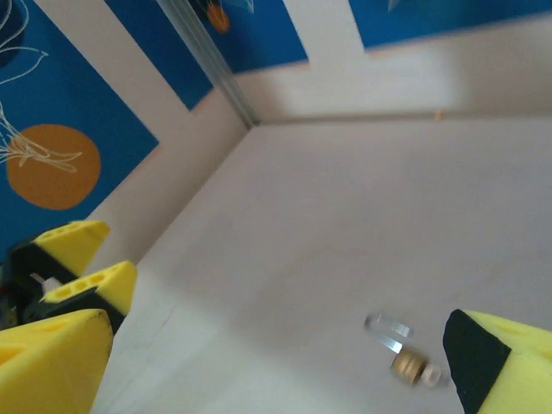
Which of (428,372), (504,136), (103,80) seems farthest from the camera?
(103,80)

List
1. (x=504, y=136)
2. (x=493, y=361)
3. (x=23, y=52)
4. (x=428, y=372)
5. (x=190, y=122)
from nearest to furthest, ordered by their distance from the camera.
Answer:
(x=493, y=361) → (x=428, y=372) → (x=504, y=136) → (x=23, y=52) → (x=190, y=122)

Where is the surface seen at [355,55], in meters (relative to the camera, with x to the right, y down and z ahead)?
(0.146, -0.271, 0.602)

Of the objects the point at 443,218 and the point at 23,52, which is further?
the point at 23,52

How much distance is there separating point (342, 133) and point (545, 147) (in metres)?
0.332

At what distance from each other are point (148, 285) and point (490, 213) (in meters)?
0.580

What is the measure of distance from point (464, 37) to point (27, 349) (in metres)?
0.586

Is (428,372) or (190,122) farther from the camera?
(190,122)

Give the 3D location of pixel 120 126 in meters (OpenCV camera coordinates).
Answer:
(-0.324, -0.170, 0.709)

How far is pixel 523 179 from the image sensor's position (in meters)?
0.423

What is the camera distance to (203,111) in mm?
841

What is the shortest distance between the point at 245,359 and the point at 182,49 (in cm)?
67.8

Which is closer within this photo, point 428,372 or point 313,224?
point 428,372

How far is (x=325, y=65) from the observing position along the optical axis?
65.9cm

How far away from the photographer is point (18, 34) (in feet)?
1.883

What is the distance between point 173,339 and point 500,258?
1.523 ft

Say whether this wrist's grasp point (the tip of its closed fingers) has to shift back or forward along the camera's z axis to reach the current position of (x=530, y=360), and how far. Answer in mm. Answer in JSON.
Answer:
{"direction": "back", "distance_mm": 29}

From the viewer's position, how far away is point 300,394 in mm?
381

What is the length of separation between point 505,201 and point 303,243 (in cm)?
27.6

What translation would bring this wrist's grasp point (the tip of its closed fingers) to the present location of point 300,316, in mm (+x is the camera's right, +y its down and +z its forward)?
(33, 112, 353)

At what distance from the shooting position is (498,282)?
0.358 meters

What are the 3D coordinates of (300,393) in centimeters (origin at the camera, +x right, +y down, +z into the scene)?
(3.0, 21.2, 38.2)

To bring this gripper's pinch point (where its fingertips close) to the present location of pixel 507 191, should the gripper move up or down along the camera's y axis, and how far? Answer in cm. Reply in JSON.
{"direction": "up", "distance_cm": 5.3}

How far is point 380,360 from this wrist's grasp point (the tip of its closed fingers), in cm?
32.2

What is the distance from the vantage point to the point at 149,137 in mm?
756

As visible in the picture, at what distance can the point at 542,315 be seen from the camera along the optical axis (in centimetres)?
32.1

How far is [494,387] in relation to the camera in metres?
0.074
